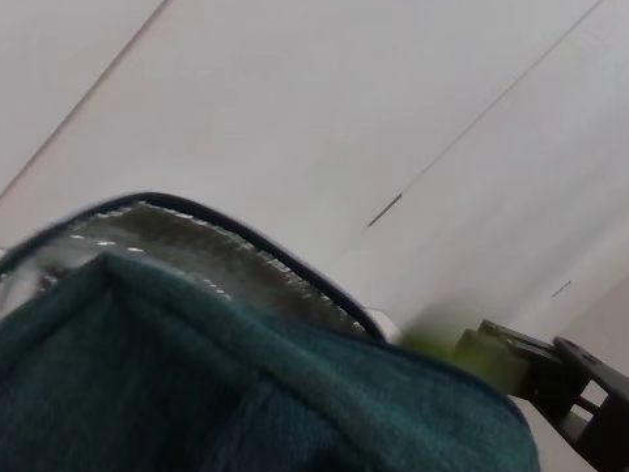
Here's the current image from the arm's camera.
In the real scene, the point at (270, 39) and the point at (100, 111) are separated by 0.108 meters, point to point.
In this photo, of the point at (270, 39) and the point at (454, 77), the one closer to the camera is the point at (270, 39).
Relative to the camera, the point at (310, 165) sits at a depth of 0.603 meters.
From where the picture was taken, the point at (100, 111) is about 0.439 meters away.
The point at (472, 50) is farther from the camera than the point at (270, 79) by 0.106 meters.
Seen from the camera, the point at (358, 263) lies at a depth of 0.794 meters.
